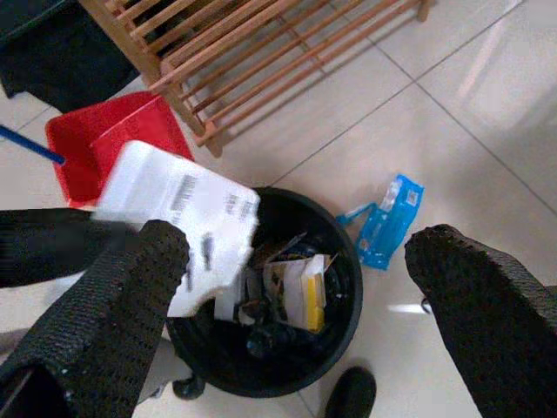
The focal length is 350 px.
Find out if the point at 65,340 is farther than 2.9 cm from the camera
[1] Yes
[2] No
[1] Yes

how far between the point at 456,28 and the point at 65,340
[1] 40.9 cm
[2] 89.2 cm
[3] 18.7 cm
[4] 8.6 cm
[2] 89.2 cm

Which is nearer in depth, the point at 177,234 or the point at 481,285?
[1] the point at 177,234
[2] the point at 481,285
[2] the point at 481,285

